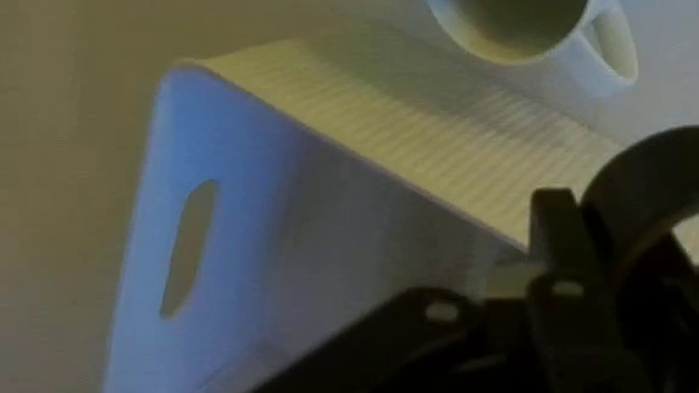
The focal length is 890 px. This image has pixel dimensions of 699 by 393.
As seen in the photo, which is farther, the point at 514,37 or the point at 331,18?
the point at 331,18

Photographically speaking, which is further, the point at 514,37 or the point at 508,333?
the point at 514,37

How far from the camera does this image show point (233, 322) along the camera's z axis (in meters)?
0.618

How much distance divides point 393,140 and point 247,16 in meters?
0.233

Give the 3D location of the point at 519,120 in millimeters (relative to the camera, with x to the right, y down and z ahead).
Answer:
(91, -41, 473)

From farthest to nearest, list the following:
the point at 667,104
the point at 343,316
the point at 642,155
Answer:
the point at 343,316, the point at 667,104, the point at 642,155

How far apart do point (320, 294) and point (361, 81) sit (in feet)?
0.747

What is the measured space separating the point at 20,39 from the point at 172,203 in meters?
0.328

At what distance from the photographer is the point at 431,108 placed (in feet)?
1.472

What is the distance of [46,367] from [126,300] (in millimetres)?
424

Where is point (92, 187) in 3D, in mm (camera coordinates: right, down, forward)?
(-206, -9, 746)

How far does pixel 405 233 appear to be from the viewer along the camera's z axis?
578mm

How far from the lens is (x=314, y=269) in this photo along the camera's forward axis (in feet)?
2.074

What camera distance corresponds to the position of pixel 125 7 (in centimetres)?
65.4

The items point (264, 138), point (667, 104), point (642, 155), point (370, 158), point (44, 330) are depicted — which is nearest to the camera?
point (642, 155)

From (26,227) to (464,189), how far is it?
54.4 cm

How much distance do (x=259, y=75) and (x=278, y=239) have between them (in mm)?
214

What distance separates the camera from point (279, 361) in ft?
2.197

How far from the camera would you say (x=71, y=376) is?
0.856 metres

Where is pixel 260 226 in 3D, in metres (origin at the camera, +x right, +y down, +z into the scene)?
(-0.056, 0.018, 0.584)

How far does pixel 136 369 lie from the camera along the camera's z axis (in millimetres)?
539

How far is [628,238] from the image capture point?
0.145 metres
